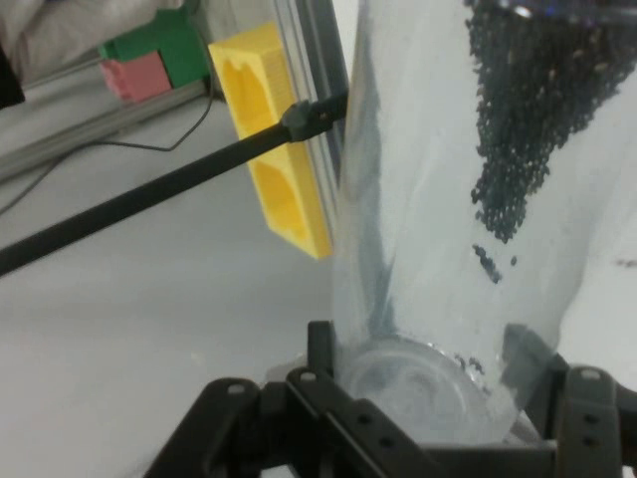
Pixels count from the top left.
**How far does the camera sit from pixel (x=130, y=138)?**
About 2.282 meters from the camera.

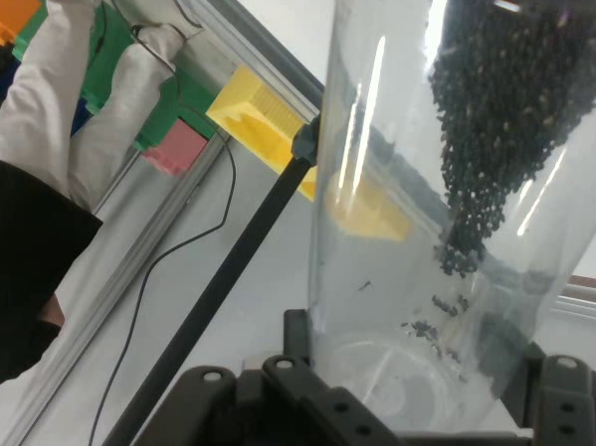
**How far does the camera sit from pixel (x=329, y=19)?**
About 0.457 meters from the camera.

